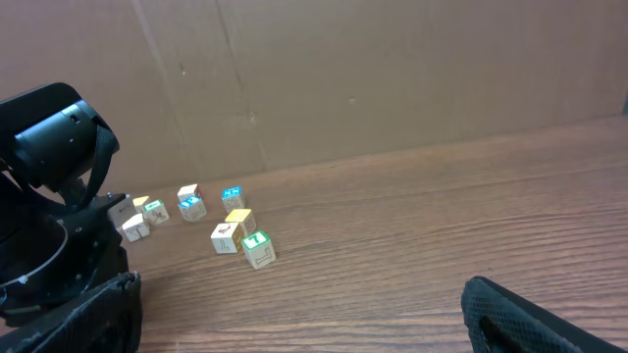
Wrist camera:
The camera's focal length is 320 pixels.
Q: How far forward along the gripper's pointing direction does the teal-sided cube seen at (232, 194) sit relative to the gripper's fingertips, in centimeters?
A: About 38.3 cm.
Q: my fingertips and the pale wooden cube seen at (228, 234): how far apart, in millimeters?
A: It measures 341 mm.
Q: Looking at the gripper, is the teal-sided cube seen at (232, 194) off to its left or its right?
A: Should be left.
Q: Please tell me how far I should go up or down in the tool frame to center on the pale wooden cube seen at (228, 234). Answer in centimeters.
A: Move 17.2 cm down.
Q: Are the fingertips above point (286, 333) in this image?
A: Yes.
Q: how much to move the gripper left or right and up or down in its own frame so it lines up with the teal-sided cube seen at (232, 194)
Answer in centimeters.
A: Move 13.1 cm left and 17.2 cm down.
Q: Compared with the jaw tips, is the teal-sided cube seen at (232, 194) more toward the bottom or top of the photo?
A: The teal-sided cube seen at (232, 194) is nearer the top of the photo than the jaw tips.
